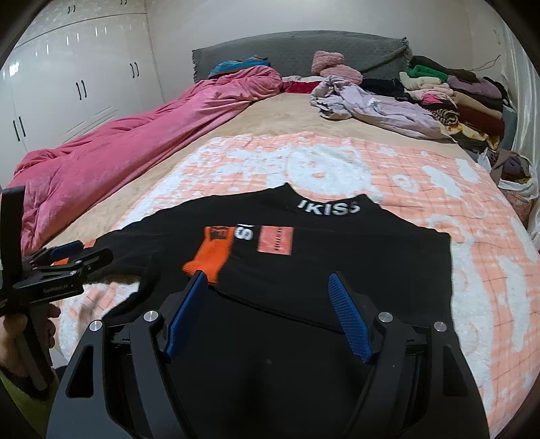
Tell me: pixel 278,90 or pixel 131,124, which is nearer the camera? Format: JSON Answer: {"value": "pixel 131,124"}
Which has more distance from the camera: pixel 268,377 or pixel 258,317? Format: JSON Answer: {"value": "pixel 258,317"}
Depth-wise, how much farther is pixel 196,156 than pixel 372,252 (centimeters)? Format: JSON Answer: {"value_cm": 33.5}
